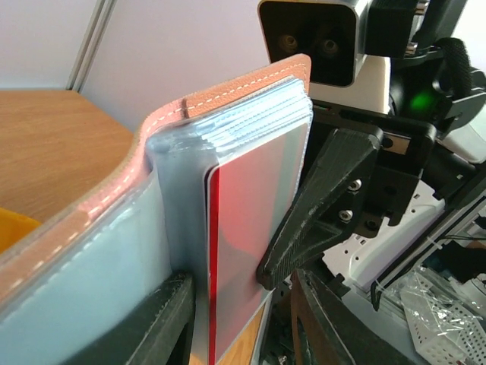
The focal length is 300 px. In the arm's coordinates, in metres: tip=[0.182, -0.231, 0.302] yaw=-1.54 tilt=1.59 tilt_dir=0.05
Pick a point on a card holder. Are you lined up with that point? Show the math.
Card holder: pixel (92, 262)
Where the gripper would land if lowered straight down: (223, 308)
Gap right in the image ≈ -0.042 m
Gap up in the image ≈ -0.027 m (measured in the arm's xy plane; from this camera angle, the point appears above the landing spot)
Image right, in the arm's axes = (cos(yaw), sin(yaw)) = (cos(-1.54), sin(-1.54)) = (0.031, -1.000)
Image up, in the arm's axes = (-sin(yaw), cos(yaw)) = (1.000, 0.031)
Move = gap right × image right + gap up × image up = -0.042 × (0.031, -1.000) + (-0.027) × (1.000, 0.031) = (-0.028, 0.041) m
Goal = tip + move = (0.182, -0.231) + (-0.028, 0.041) = (0.154, -0.190) m
Distance to move = √((-0.028)² + 0.041²) = 0.050 m
Lined up (within 0.02 m)? 0.050 ≥ 0.02, so no
